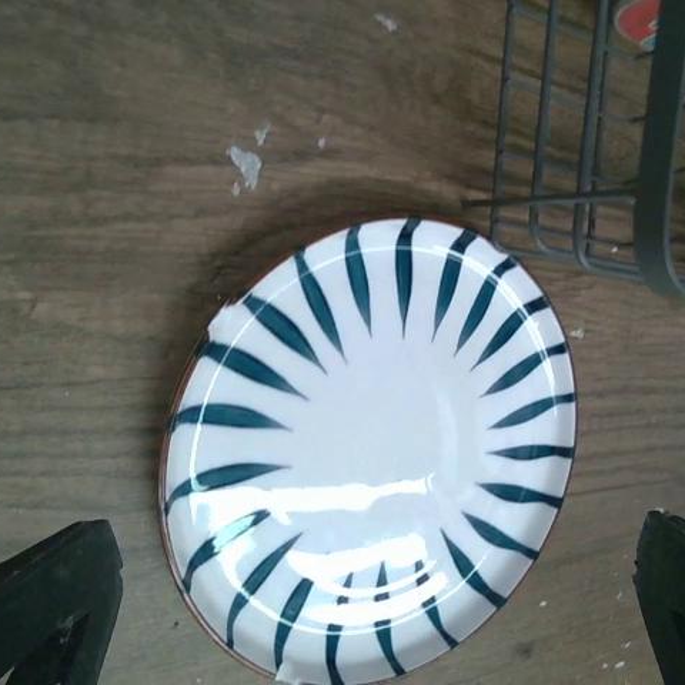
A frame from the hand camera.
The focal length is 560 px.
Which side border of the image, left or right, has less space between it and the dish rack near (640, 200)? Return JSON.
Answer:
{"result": "right"}
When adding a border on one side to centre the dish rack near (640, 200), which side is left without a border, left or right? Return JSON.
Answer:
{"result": "left"}
